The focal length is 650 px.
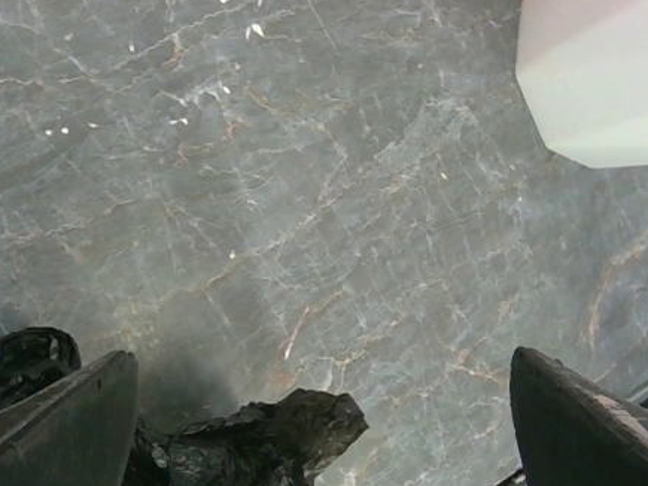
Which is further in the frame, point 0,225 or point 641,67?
point 641,67

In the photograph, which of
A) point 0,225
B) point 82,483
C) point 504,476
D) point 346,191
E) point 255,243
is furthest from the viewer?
point 504,476

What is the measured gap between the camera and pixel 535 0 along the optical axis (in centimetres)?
48.2

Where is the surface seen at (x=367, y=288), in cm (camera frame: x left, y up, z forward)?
(-2.7, -2.9, 40.0)

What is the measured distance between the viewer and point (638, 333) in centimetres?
56.7

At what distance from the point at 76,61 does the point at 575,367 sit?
1.390 feet

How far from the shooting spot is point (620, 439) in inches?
3.53

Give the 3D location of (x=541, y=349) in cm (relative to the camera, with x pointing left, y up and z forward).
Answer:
(-16.8, -8.2, 49.1)

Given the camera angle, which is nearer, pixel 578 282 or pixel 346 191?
pixel 346 191

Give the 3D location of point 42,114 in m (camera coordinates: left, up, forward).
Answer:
(0.130, 0.059, 0.301)

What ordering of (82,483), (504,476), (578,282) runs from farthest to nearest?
(578,282), (504,476), (82,483)

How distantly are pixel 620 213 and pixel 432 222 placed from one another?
0.226 m

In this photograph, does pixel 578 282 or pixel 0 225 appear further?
pixel 578 282

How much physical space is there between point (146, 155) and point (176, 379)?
0.375 feet

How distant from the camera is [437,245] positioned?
43.5cm

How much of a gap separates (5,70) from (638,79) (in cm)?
37.0

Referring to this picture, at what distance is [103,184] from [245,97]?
94mm

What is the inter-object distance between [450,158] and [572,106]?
10.4 cm

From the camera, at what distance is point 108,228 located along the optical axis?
31.4 centimetres

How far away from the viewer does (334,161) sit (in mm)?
392

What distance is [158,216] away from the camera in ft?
1.077

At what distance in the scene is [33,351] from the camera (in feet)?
0.818

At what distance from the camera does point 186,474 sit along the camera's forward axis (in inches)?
8.90
